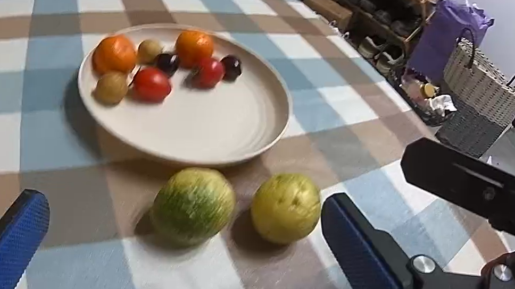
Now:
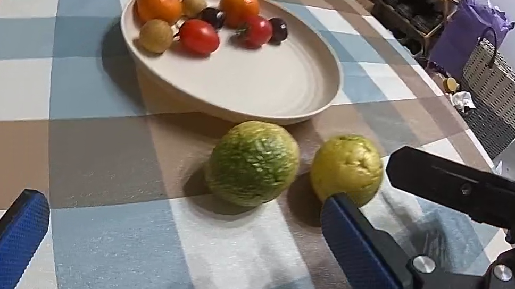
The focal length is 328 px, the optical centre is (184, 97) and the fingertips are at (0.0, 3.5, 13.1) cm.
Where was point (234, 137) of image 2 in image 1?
[171, 186]
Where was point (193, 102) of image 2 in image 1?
[142, 151]
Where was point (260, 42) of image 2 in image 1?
[213, 82]
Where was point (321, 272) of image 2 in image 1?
out of view
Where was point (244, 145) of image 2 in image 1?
[178, 194]
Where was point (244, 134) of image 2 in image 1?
[179, 184]
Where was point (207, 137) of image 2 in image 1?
[159, 180]
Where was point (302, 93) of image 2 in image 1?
[253, 129]
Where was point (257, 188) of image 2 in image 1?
[191, 230]
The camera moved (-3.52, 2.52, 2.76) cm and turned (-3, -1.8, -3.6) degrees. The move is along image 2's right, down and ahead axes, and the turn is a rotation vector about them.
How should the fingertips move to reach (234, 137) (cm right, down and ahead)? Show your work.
In image 1: (171, 186)
Lens distortion: small
Corrected for the turn = (171, 186) rotated by (3, 1.8, 3.6) degrees = (176, 167)
Parallax in x = 176 − 234 = -58 px
Pixels from centre = 176 − 184 = -8 px
Depth = (focal length × move right − pixels from centre × move ahead) ÷ parallax = (328 × (-3.52) − (-8) × 2.76) ÷ (-58) = (-1154.56 − (-22.08)) ÷ (-58) = -1132.48 ÷ (-58) = 19.5 cm
Right of the camera = (x − centre x) × depth ÷ focal length = (234 − 184) × 19.5 ÷ 328 = 3.0 cm
Down from the camera = (y − centre y) × depth ÷ focal length = (137 − 97) × 19.5 ÷ 328 = 2.4 cm
Offset = (right, down, depth) − fingertips = (3.0, 2.4, 19.5) − (0.0, 3.5, 13.1) = (3.0, -1.1, 6.4) cm
Between the fingers? no
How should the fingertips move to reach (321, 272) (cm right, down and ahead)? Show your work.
In image 1: out of view, so can't triangulate
Depth ≈ 17.8 cm
Right of the camera ≈ 8.9 cm
Down from the camera ≈ 11.4 cm
Offset = (right, down, depth) − fingertips = (8.9, 11.4, 17.8) − (0.0, 3.5, 13.1) = (8.9, 7.9, 4.7) cm
Between the fingers? no
